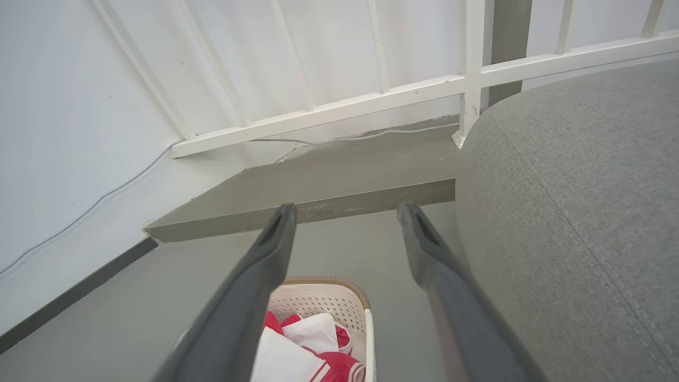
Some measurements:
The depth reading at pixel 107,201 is 724 millimeters.
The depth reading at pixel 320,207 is 698 millimeters.
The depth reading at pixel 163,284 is 700 millimeters.
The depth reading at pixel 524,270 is 217 millimeters.
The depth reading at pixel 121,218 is 761 millimeters.
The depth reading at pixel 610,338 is 141 millimeters.
